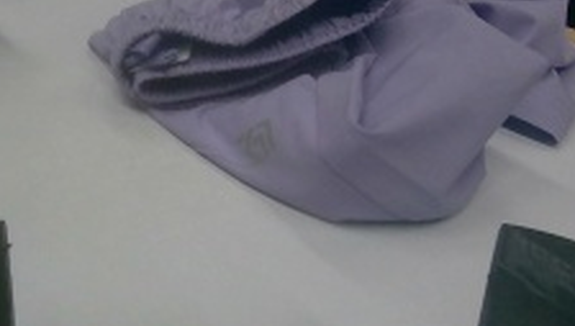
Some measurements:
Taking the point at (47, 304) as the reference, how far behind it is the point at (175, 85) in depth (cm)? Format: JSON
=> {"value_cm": 10.0}
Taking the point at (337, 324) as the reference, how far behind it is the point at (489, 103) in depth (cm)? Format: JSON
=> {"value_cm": 4.0}
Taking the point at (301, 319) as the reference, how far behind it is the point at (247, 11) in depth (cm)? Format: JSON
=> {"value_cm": 11.3}
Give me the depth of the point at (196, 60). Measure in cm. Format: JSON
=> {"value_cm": 26.6}
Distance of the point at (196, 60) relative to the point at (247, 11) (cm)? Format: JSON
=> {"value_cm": 5.3}
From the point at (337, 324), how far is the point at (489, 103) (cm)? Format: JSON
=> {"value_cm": 10.4}
